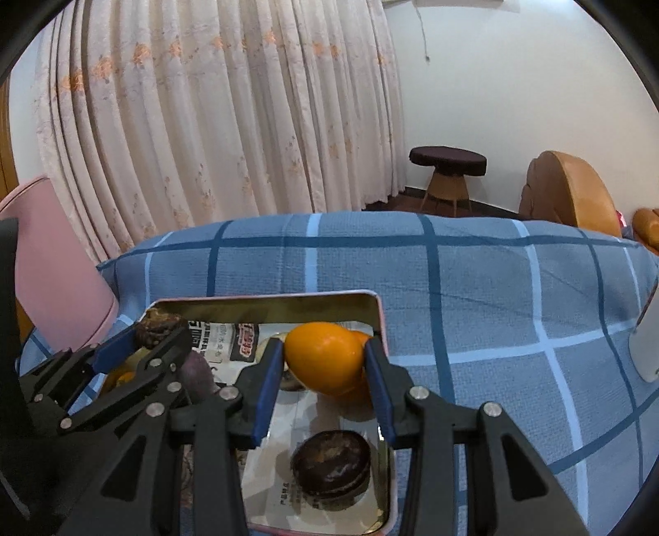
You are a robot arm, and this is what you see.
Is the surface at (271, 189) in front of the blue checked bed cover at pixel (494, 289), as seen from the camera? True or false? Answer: False.
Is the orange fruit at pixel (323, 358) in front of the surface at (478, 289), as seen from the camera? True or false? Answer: True.
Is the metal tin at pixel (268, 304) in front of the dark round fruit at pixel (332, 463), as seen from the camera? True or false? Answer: False.
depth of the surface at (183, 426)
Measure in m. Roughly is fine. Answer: The surface at (183, 426) sits about 0.06 meters away.
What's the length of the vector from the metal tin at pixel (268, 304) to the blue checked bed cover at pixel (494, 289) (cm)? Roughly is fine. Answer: My estimate is 19 centimeters.
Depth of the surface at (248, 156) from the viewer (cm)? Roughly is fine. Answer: It's about 103 centimeters away.
